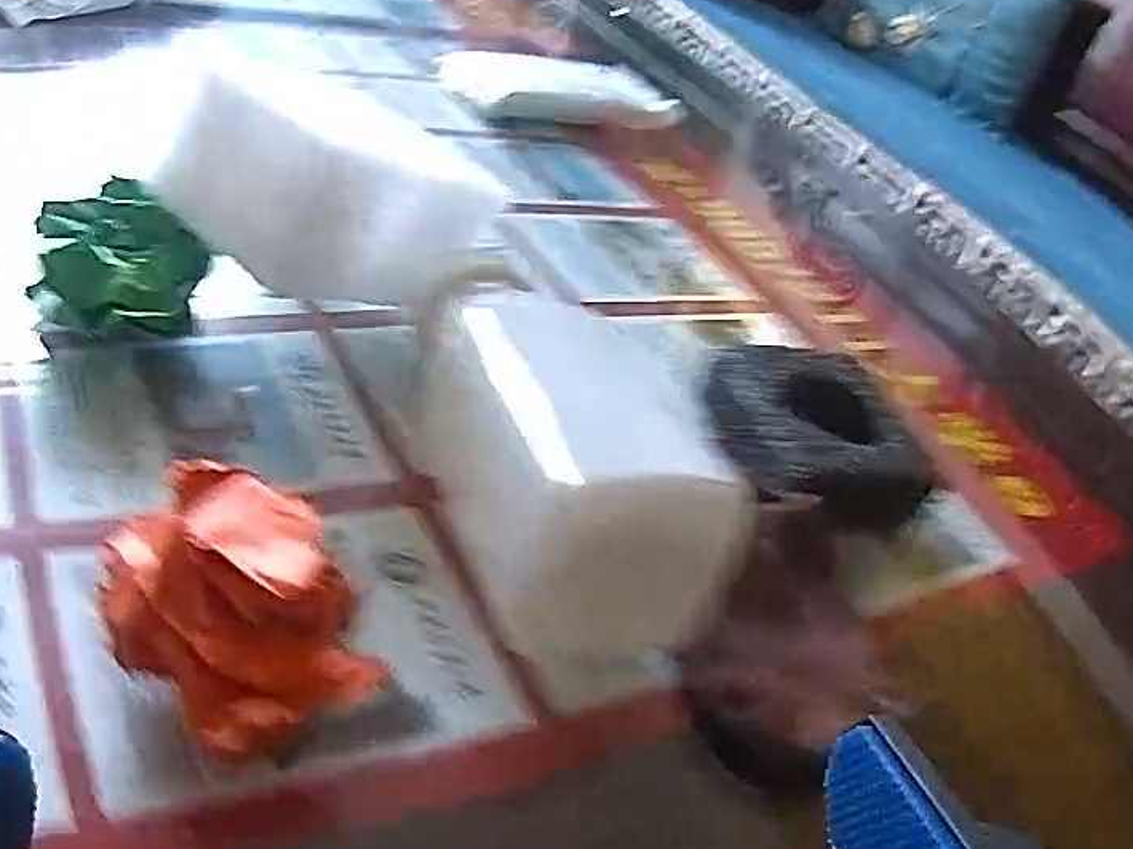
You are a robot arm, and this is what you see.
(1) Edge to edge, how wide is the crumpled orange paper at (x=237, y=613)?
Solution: 48 mm
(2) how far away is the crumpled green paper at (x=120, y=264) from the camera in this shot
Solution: 271 mm
